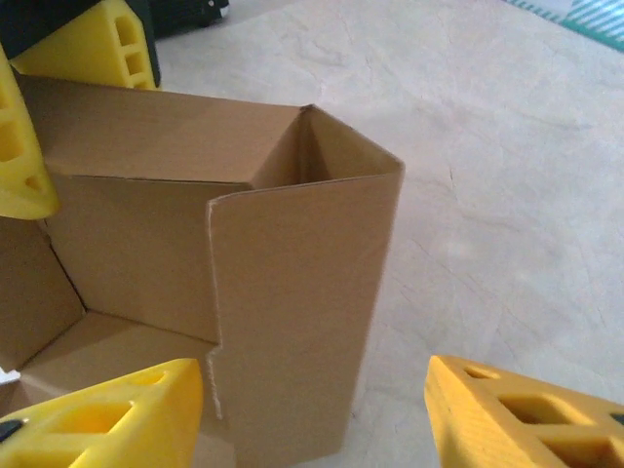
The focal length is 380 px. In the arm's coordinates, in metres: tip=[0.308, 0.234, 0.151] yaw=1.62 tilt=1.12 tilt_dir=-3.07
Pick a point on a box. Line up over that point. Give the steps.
Box: pixel (219, 233)
Going straight down, the gripper lands at: (323, 447)
Gap right in the image ≈ -0.021 m
Gap up in the image ≈ 0.028 m
Image right, in the arm's axes = (cos(yaw), sin(yaw)) = (cos(1.62), sin(1.62)) = (-0.049, 0.999)
Image up, in the arm's axes = (-sin(yaw), cos(yaw)) = (-0.999, -0.049)
Move = gap right * image right + gap up * image up = -0.021 * (-0.049, 0.999) + 0.028 * (-0.999, -0.049) = (-0.027, -0.022) m
Target = tip + move = (0.308, 0.234) + (-0.027, -0.022) = (0.281, 0.212) m
Distance to move = sqrt((-0.027)^2 + (-0.022)^2) = 0.035 m
Lined up to begin with (within 0.02 m)? 0.035 >= 0.02, so no
